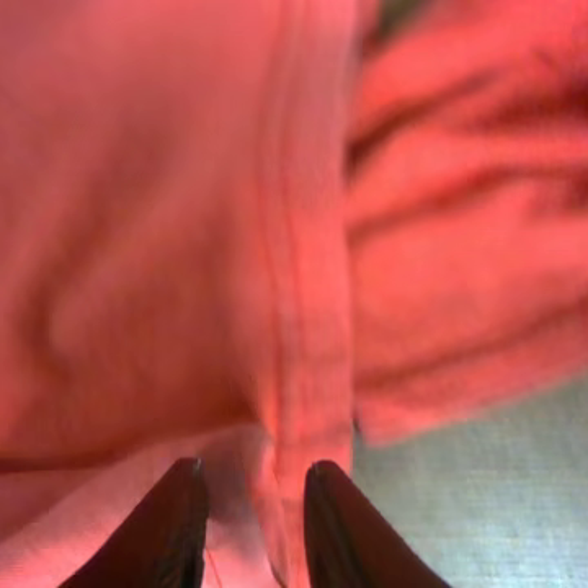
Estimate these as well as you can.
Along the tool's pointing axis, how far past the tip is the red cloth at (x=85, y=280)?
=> The axial distance from the jaws to the red cloth at (x=85, y=280) is 2.2 inches.
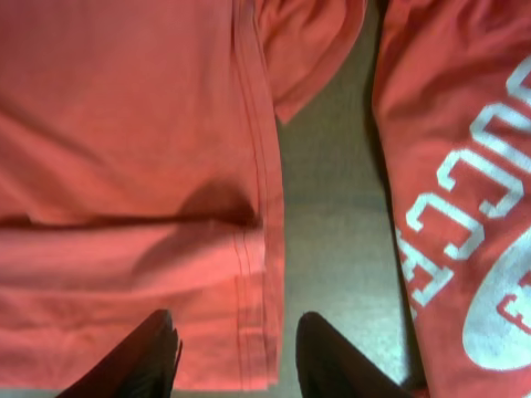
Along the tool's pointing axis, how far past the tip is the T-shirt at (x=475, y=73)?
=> The axial distance from the jaws to the T-shirt at (x=475, y=73) is 7.0 inches.
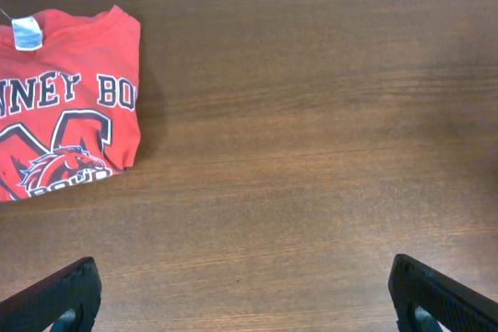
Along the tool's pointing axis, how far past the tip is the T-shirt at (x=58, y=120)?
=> The axial distance from the jaws to the T-shirt at (x=58, y=120) is 8.5 inches.
